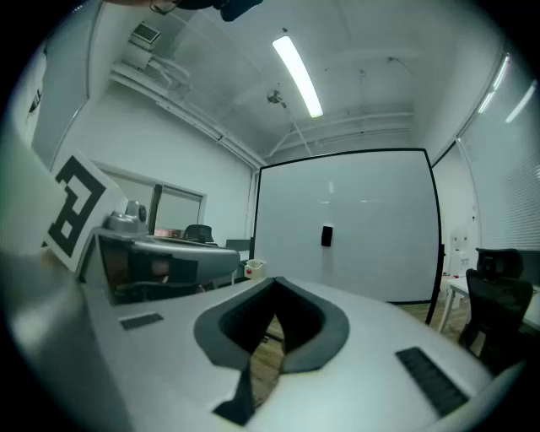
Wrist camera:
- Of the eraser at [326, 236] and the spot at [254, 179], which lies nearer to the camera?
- the eraser at [326, 236]
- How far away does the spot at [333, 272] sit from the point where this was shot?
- 0.61 m
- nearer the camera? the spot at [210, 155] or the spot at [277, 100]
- the spot at [277, 100]
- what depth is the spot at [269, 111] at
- 2.10 m
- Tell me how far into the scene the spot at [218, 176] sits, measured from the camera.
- 2.34 m
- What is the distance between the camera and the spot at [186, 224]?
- 1.92 m
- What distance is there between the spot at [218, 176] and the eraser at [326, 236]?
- 2.32 m
